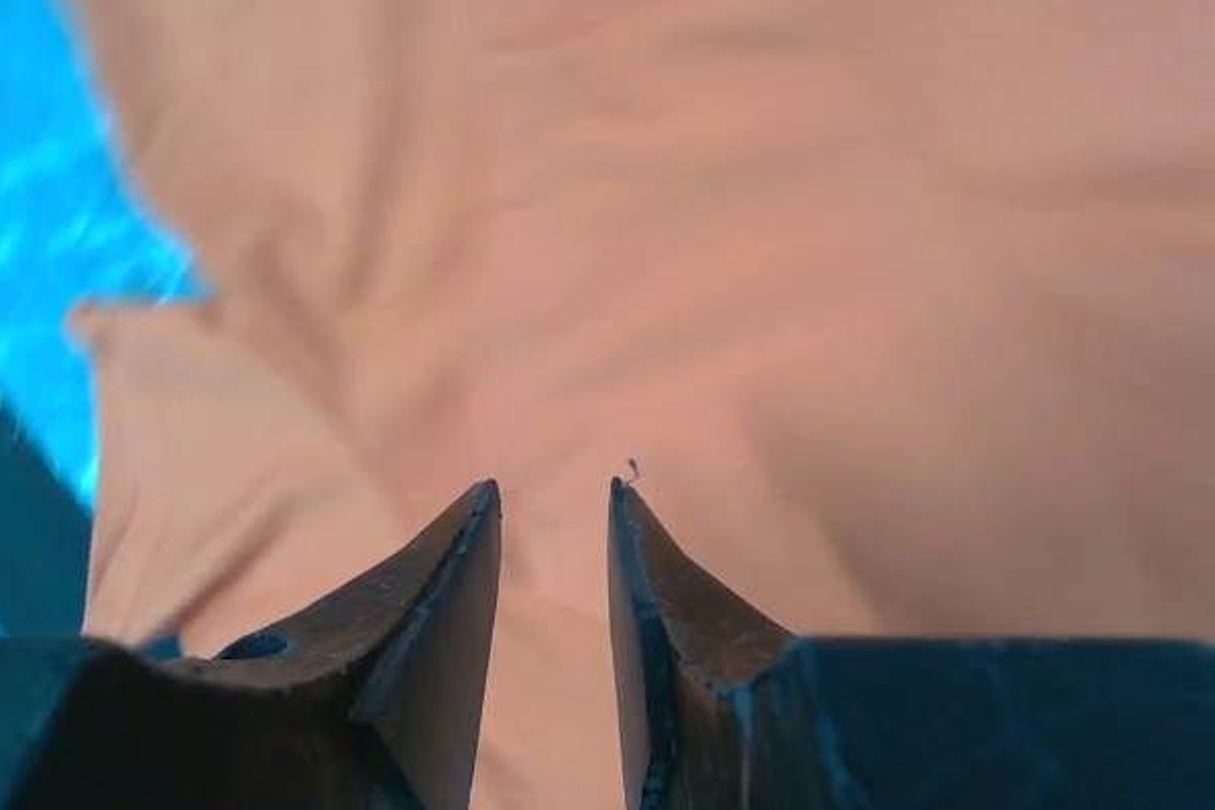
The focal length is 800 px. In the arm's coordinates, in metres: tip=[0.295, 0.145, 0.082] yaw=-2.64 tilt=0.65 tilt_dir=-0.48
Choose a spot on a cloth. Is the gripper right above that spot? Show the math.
Cloth: at (815, 218)
Where the gripper would land: (668, 388)
Error right in the picture ≈ 0.034 m
Error up in the picture ≈ 0.045 m
Picture right, in the arm's axes = (cos(yaw), sin(yaw)) = (cos(-2.64), sin(-2.64)) = (-0.877, -0.481)
Picture up, in the arm's axes = (-sin(yaw), cos(yaw)) = (0.481, -0.877)
Move = error right * picture right + error up * picture up = 0.034 * (-0.877, -0.481) + 0.045 * (0.481, -0.877) = (-0.008, -0.056) m
New position = tip + move = (0.295, 0.145) + (-0.008, -0.056) = (0.287, 0.089) m
Length of the move = sqrt((-0.008)^2 + (-0.056)^2) = 0.057 m
Lined up (within 0.02 m)? 0.057 >= 0.02, so no
